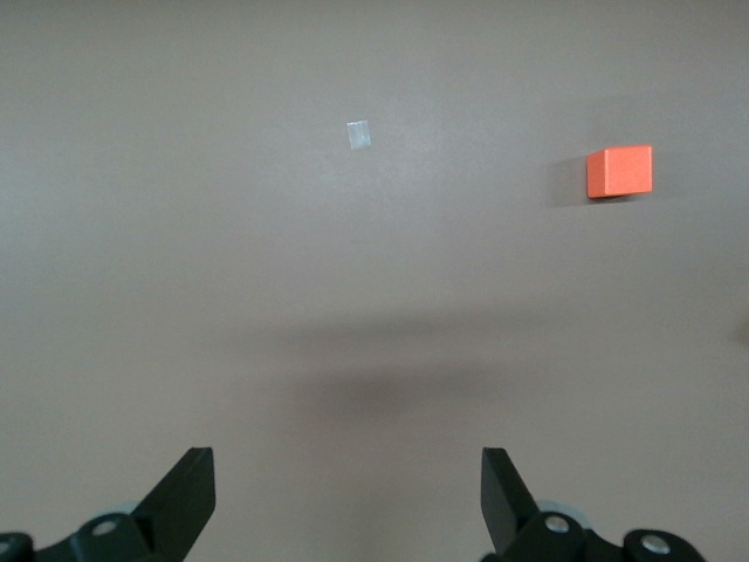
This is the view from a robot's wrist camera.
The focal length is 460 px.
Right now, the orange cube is 447 millimeters from the gripper tips.
